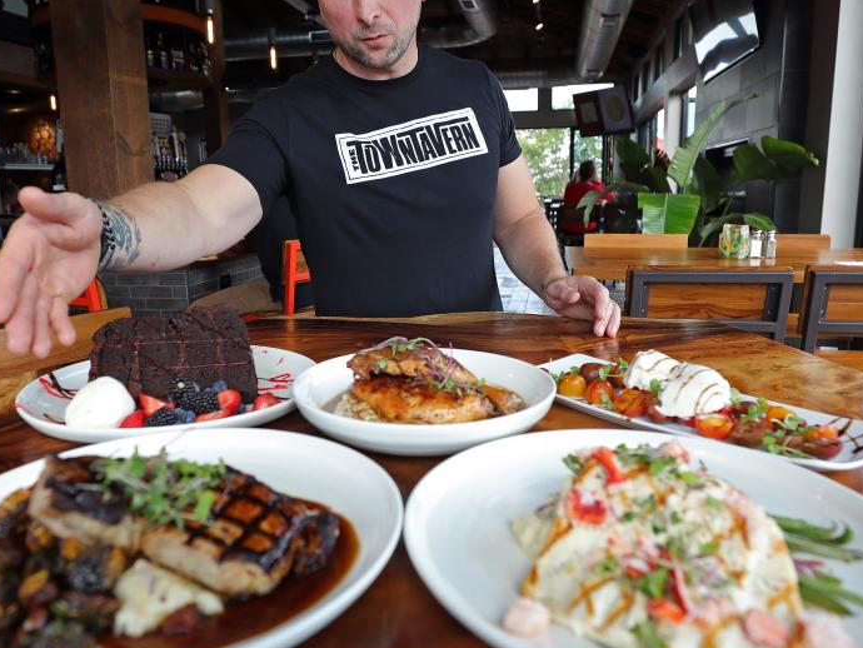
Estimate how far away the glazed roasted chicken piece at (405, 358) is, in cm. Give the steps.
Edges: (347, 365), (472, 372)
Physical size ~ 22.4 cm
Size in pixels = sqrt((472 - 347)**2 + (372 - 365)**2) = 125 px
Focal length ~ 620 px
Depth = focal length * physical size / size in pixels = 620 * 22.4 / 125 = 111.1 cm
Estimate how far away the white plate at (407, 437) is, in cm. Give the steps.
Edges: (296, 407), (556, 394)
Physical size ~ 38.6 cm
Size in pixels = sqrt((556 - 296)**2 + (407 - 394)**2) = 260 px
Depth = focal length * physical size / size in pixels = 620 * 38.6 / 260 = 92.0 cm
